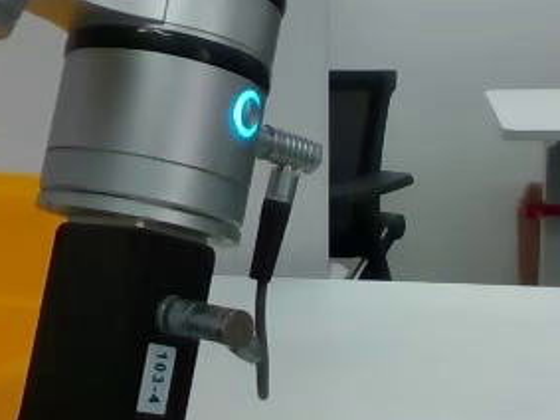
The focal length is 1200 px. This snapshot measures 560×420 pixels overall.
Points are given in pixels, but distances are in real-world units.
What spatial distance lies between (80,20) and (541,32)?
2.481 m

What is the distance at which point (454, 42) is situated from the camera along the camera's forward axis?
272.1 centimetres

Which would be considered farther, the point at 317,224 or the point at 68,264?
the point at 317,224

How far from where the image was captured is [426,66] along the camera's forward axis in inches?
107.90

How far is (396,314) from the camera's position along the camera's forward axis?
757 millimetres

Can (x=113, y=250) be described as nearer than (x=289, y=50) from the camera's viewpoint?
Yes

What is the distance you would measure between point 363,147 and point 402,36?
0.899 metres

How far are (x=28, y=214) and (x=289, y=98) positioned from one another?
1.039ft

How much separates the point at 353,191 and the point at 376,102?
0.197 metres

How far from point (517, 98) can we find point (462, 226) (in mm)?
508

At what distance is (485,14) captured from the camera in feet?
8.860

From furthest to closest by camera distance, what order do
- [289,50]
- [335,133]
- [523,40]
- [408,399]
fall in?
[523,40], [335,133], [289,50], [408,399]

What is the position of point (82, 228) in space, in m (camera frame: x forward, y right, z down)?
(0.312, -0.052, 0.005)

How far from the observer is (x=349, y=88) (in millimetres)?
1887

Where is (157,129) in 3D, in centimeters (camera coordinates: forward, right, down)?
(30.9, -3.1, -2.1)

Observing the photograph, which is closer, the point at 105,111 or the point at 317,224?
the point at 105,111

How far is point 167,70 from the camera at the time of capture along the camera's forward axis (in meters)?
0.310

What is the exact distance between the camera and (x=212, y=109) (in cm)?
31.5

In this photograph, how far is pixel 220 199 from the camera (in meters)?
0.317

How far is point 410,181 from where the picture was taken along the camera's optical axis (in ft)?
5.905

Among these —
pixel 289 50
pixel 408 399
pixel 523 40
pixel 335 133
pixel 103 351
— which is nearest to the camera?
pixel 103 351

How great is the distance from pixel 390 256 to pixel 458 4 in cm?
58.9

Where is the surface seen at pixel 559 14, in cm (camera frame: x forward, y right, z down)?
(268.8, 59.4, -42.0)
